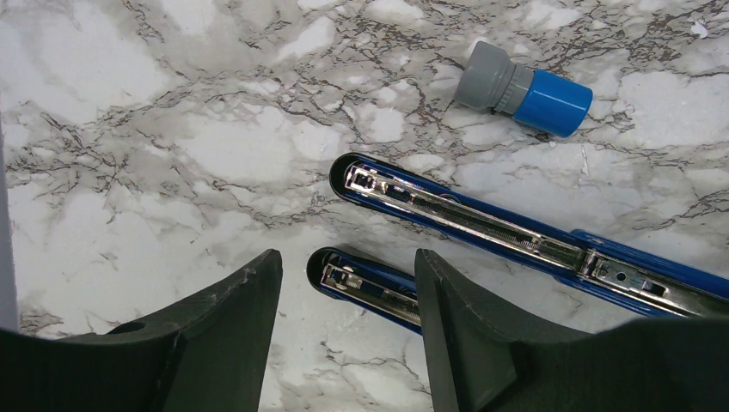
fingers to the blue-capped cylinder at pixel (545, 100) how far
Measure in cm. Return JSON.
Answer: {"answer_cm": 12.7}
